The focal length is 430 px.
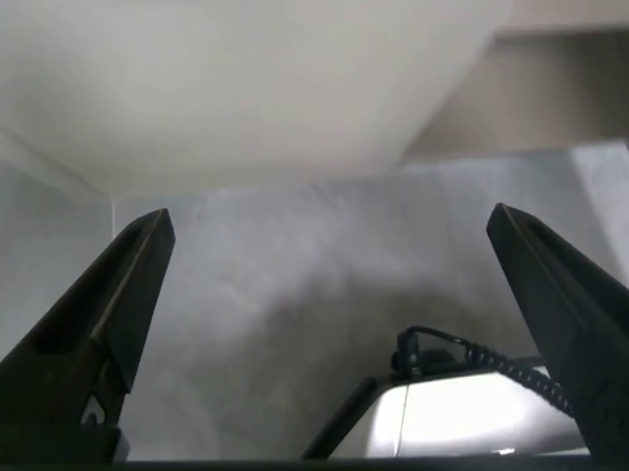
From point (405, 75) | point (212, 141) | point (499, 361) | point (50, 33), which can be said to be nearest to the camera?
point (50, 33)

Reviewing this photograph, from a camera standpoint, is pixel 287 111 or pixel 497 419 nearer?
pixel 287 111

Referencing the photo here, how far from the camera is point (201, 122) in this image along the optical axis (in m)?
0.353

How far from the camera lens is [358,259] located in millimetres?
708

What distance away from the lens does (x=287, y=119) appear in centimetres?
37.0

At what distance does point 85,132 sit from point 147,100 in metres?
0.074

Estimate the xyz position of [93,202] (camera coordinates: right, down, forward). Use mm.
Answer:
(-270, -40, 510)

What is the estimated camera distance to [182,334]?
65.9 centimetres

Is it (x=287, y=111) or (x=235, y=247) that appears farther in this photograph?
(x=235, y=247)

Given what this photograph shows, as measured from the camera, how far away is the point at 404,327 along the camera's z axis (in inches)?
27.20

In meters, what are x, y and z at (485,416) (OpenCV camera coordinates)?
(0.192, 0.205, 0.484)

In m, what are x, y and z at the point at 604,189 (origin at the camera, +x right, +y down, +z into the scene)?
(0.518, -0.083, 0.779)

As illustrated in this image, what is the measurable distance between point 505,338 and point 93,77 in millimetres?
679

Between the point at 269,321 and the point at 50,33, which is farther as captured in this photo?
the point at 269,321

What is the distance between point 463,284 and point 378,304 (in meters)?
0.148

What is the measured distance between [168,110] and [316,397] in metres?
0.493

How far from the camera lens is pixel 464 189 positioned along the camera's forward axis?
0.742m

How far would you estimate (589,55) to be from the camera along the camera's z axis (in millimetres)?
646

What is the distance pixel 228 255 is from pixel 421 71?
1.497 ft

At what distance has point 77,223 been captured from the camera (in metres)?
0.571

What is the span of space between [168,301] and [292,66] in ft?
1.593

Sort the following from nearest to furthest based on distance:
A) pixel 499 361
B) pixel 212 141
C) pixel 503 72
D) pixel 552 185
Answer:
1. pixel 212 141
2. pixel 499 361
3. pixel 503 72
4. pixel 552 185

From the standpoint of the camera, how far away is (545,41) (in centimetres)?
65.0
